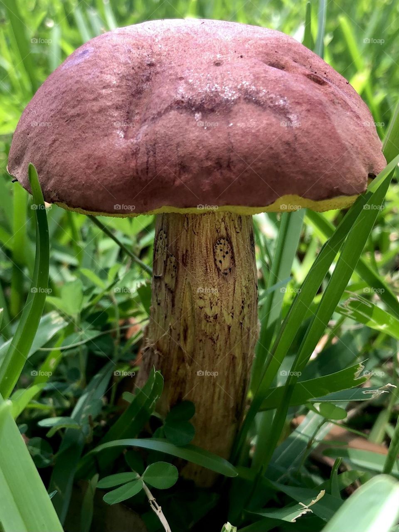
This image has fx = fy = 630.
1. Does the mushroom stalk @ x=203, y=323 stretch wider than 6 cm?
No
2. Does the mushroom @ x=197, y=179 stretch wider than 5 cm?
Yes
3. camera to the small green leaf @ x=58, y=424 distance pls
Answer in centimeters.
Around 16.8 cm.
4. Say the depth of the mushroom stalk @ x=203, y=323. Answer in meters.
About 0.169 m.
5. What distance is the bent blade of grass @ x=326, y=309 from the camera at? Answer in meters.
It's about 0.157 m away.
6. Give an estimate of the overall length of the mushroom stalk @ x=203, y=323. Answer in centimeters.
It comes to about 7.4 cm.
